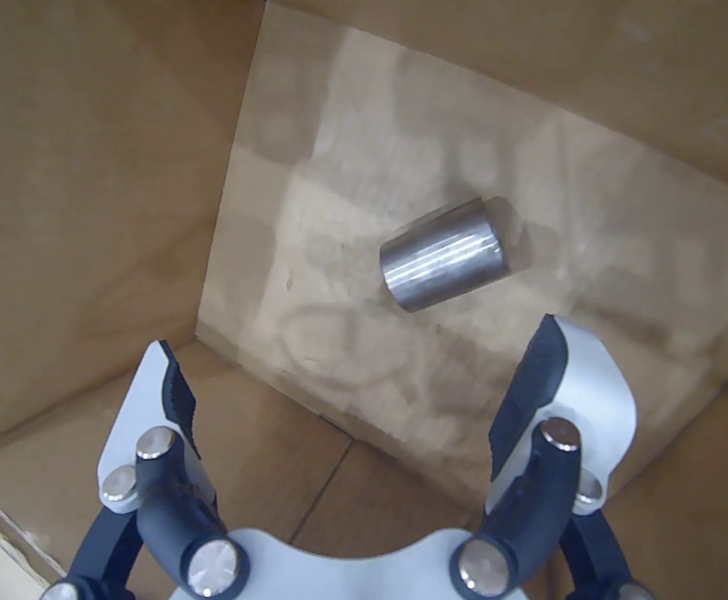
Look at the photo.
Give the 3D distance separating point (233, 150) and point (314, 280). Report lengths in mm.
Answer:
91 mm
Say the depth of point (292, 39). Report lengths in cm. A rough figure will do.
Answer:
18 cm
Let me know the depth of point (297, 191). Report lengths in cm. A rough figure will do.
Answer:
21 cm
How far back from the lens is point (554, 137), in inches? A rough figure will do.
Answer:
6 in
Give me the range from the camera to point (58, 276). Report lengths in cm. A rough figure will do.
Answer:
16 cm
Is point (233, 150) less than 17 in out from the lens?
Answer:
yes
